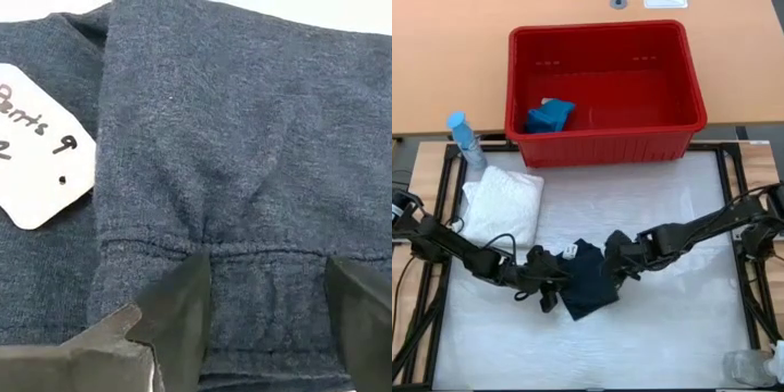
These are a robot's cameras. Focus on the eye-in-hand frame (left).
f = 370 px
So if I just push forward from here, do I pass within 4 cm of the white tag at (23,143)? Nope
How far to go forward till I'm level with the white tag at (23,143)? The white tag at (23,143): 3.5 cm.
